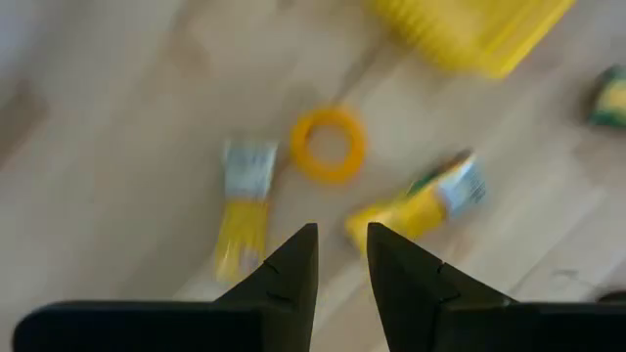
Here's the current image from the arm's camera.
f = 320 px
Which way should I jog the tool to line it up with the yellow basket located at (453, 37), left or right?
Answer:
right
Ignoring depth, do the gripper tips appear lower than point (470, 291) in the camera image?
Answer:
no
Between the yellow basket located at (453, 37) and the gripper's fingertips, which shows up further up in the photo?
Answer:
the yellow basket located at (453, 37)
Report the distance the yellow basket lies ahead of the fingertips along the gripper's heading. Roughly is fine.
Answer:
0.09m
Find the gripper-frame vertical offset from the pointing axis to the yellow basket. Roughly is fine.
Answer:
0.07m up
